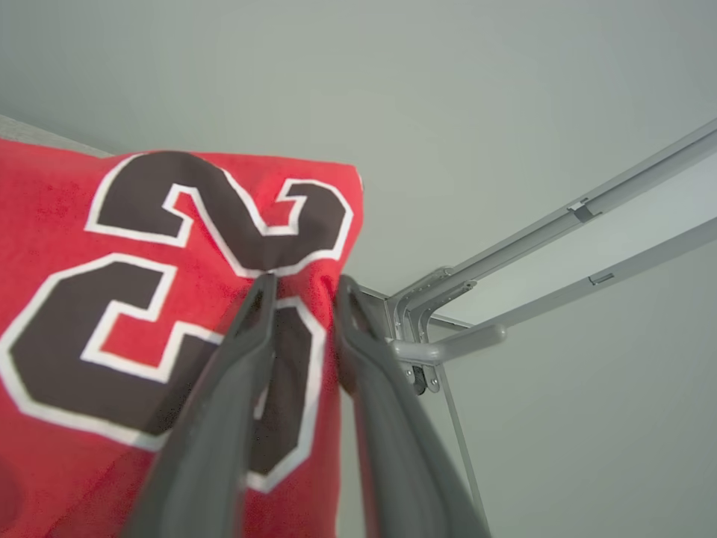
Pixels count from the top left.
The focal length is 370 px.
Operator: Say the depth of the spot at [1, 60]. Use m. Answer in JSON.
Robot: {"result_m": 0.354}
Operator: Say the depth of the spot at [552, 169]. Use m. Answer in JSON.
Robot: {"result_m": 0.712}
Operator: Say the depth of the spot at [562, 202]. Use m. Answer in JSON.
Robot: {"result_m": 0.788}
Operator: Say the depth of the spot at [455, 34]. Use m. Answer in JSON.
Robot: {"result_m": 0.466}
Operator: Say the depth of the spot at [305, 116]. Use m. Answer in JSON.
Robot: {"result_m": 0.515}
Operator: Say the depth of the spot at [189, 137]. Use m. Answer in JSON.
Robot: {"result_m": 0.498}
